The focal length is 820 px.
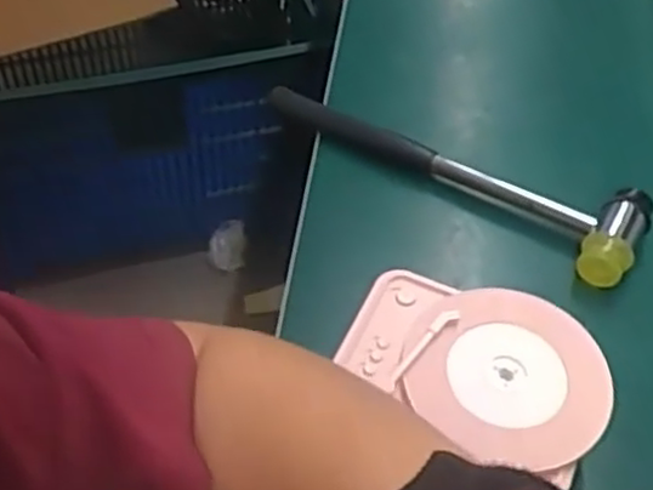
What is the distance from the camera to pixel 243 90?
121.8 cm

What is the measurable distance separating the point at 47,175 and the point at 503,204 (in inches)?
36.76

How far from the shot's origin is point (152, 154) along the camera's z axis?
126.3 centimetres

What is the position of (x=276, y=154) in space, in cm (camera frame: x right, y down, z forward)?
(-8.1, -14.5, 131.9)

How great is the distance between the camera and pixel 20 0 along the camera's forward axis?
1244mm

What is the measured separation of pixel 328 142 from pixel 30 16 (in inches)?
32.92

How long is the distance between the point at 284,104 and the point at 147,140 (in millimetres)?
661

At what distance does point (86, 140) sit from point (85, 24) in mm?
171

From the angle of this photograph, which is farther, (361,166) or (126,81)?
(126,81)

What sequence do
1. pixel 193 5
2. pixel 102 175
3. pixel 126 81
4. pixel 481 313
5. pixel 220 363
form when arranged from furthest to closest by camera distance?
pixel 193 5
pixel 102 175
pixel 126 81
pixel 481 313
pixel 220 363

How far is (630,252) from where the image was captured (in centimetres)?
49.7

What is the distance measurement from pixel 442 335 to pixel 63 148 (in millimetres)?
959

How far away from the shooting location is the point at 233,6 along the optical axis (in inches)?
66.07

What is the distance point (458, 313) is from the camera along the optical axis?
1.410 ft

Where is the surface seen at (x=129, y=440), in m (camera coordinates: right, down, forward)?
(-0.071, 0.070, 0.297)

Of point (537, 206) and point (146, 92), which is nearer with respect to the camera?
point (537, 206)

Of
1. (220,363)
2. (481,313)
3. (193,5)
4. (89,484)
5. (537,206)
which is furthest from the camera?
(193,5)

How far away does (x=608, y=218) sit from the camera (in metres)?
0.51

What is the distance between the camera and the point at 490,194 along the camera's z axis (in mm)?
539

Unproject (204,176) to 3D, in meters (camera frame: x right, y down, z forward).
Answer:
(-0.200, -0.112, 1.344)

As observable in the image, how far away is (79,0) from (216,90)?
0.818 ft

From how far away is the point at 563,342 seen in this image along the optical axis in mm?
422
